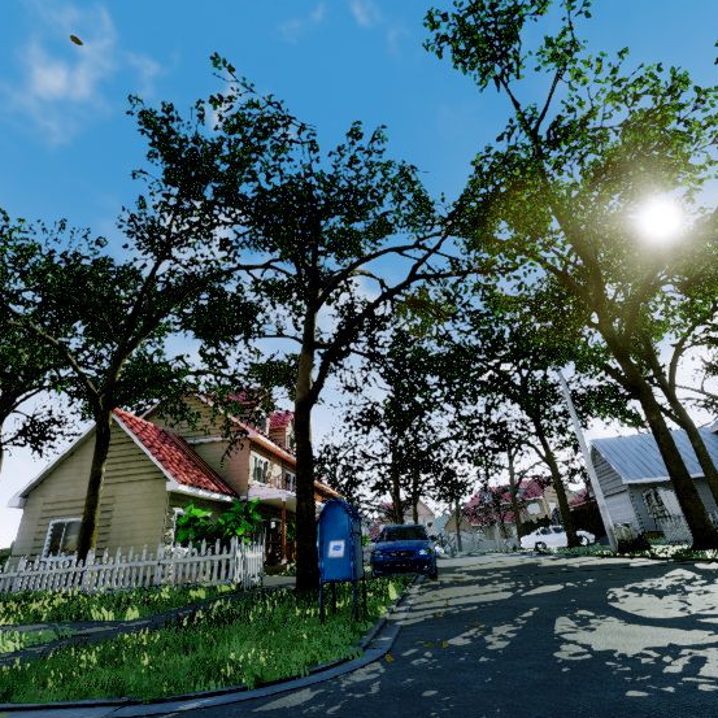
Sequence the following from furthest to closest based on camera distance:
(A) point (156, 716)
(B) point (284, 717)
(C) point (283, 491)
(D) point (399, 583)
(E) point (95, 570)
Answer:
1. (C) point (283, 491)
2. (E) point (95, 570)
3. (D) point (399, 583)
4. (A) point (156, 716)
5. (B) point (284, 717)

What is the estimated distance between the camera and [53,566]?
37.3 ft

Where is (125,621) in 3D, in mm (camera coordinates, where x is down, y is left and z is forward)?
(3993, 3580, 6606)

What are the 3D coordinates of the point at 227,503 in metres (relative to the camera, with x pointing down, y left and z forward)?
(6.67, 6.13, 19.84)

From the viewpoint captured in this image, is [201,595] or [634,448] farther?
[634,448]

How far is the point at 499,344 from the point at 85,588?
1189 cm

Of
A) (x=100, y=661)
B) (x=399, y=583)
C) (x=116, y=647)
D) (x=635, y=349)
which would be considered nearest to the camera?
(x=100, y=661)

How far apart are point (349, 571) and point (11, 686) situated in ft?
9.79

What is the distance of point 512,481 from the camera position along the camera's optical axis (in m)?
41.8

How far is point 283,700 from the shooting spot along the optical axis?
8.02 feet

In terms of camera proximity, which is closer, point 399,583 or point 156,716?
point 156,716

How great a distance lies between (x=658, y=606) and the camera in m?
4.40

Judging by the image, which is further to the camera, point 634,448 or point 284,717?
point 634,448

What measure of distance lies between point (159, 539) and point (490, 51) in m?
18.8

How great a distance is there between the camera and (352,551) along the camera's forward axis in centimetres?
497

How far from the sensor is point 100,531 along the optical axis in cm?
1557

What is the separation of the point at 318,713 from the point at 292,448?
88.0ft

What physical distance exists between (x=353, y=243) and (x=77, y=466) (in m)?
14.0

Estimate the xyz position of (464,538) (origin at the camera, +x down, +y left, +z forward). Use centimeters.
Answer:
(2819, -1667, 6743)

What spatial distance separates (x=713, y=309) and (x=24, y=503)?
94.3 ft

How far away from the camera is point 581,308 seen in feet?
58.6

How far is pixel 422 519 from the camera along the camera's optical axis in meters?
81.6

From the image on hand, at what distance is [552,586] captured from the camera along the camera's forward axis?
23.7 ft
